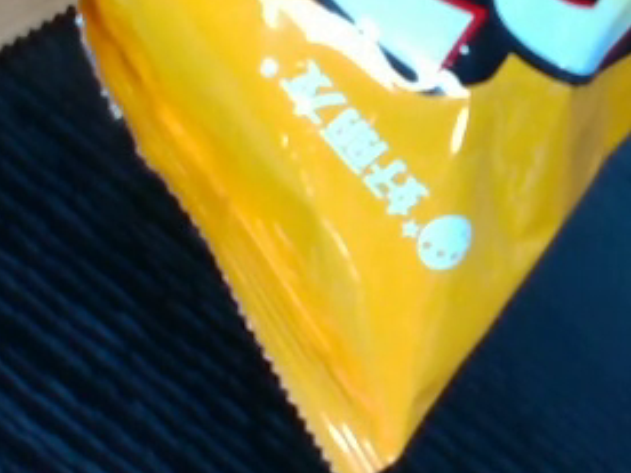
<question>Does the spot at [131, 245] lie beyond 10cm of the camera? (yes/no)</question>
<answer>Yes</answer>
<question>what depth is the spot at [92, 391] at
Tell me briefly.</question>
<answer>Close to 26.8cm.</answer>
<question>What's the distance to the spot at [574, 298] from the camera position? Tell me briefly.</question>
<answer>About 28.5cm.</answer>
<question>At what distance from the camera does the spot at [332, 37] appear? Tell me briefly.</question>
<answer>Somewhere near 21.9cm.</answer>
